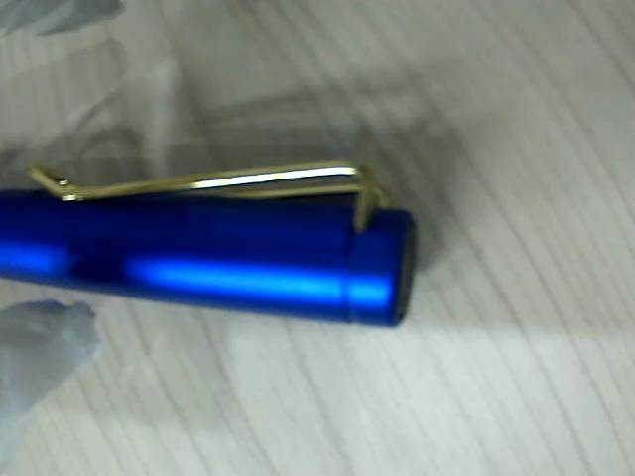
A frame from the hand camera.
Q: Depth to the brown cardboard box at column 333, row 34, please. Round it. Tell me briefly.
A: There isn't a brown cardboard box in this view.
